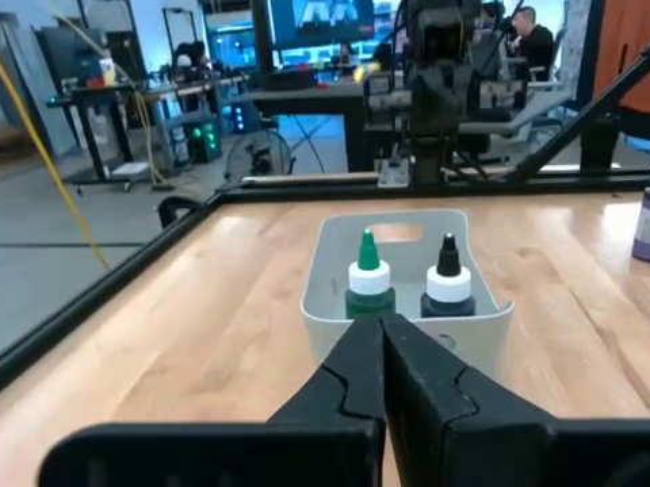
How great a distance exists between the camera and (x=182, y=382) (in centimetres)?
35.8

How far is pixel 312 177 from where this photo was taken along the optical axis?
838 millimetres

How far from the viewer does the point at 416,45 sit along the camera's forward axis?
50.4cm

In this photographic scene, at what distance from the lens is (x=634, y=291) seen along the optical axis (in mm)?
413

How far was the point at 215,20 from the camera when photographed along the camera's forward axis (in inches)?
194.03

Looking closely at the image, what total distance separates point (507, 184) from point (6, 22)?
225.26 inches

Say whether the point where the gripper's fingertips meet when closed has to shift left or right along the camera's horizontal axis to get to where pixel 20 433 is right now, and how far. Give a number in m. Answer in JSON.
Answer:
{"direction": "left", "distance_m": 0.235}

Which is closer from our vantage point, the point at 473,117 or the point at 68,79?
the point at 473,117

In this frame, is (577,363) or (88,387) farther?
(88,387)

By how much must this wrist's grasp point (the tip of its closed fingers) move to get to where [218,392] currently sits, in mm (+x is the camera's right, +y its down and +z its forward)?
(-95, 96, 233)

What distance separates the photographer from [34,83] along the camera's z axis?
15.744 ft

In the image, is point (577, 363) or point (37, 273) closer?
point (577, 363)

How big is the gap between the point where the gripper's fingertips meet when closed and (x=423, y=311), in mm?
186

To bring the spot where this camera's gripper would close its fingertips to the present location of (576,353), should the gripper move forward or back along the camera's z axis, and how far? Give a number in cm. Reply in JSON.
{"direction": "forward", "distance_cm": 23.2}

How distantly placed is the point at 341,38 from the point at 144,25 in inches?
164.41

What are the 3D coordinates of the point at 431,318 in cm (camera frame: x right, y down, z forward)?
(6.4, 4.5, 26.3)

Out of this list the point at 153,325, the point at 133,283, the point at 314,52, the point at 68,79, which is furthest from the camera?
the point at 68,79

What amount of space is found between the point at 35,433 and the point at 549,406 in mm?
367

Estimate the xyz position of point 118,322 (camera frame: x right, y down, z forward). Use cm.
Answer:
(-21.3, 8.2, 45.5)

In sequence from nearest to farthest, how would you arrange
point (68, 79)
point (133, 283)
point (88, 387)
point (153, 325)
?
point (88, 387) < point (153, 325) < point (133, 283) < point (68, 79)

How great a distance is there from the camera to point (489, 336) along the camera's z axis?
0.884 feet

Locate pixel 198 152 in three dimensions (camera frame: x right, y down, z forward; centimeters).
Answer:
(-141.7, -102.4, 495.4)

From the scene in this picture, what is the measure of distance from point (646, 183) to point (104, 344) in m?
0.769

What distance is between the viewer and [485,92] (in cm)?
49.6

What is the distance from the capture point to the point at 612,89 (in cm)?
64.2

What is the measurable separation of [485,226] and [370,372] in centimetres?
56.4

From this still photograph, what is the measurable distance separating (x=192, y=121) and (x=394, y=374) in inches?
202.94
